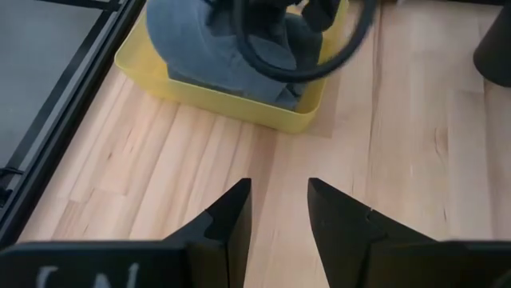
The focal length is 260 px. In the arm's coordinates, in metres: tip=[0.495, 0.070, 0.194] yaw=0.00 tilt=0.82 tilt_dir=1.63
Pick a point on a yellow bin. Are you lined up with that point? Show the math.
Yellow bin: pixel (139, 61)
Where the gripper would land, going straight down: (280, 245)
Error right in the image: about -0.175 m
Error up in the image: about 0.221 m
Image right, in the arm's axes = (cos(yaw), sin(yaw)) = (cos(0.00), sin(0.00)) = (1.000, 0.000)
Image up, in the arm's axes = (-sin(yaw), cos(yaw)) = (0.000, 1.000)
Move = error right * image right + error up * image up = -0.175 * (1.000, 0.000) + 0.221 * (0.000, 1.000) = (-0.175, 0.221) m
Target = tip + move = (0.495, 0.070) + (-0.175, 0.221) = (0.320, 0.291) m
Distance to move = sqrt((-0.175)^2 + 0.221^2) = 0.282 m
Lined up (within 0.02 m)? 0.282 >= 0.02, so no
